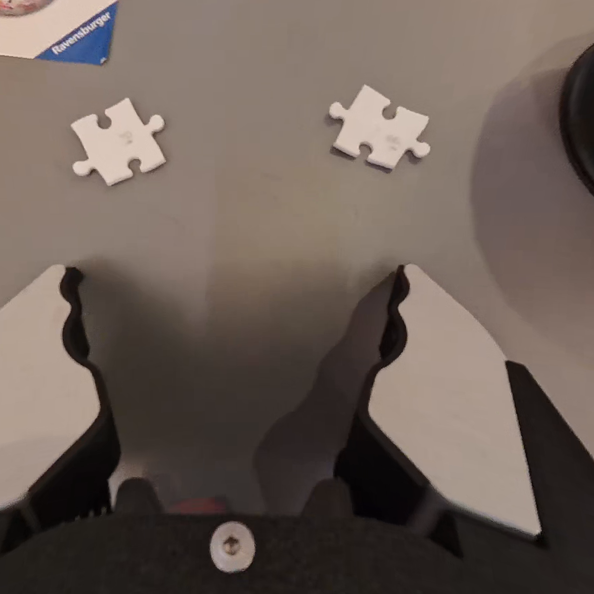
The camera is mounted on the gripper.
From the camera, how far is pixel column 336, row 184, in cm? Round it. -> 15 cm
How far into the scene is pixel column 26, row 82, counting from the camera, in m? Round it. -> 0.13 m
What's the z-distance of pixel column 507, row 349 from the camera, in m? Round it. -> 0.15 m
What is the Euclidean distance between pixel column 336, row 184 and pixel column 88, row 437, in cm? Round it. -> 12 cm
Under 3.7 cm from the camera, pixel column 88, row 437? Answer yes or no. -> no
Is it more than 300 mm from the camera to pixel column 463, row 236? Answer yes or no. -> no
